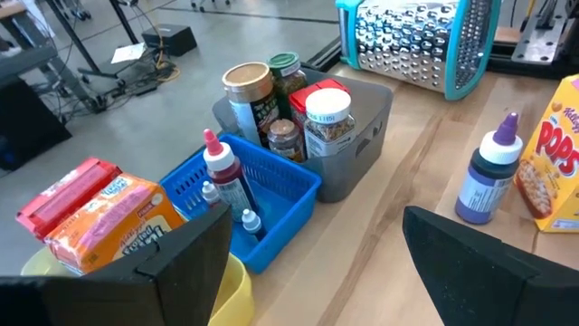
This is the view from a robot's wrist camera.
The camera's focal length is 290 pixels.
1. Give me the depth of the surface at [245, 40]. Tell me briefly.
Around 3.02 m.
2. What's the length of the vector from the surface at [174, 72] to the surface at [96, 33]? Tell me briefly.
Estimated: 1.85 m.
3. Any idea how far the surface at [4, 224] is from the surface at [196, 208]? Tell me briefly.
About 2.03 m, straight-line.
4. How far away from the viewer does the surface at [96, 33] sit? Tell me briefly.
The surface at [96, 33] sits about 3.68 m away.
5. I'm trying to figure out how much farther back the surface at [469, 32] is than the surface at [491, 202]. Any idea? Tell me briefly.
Roughly 0.14 m.
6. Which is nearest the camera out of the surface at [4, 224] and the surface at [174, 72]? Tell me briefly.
The surface at [4, 224] is closest.
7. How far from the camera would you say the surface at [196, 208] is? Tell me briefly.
It's roughly 0.36 m from the lens.
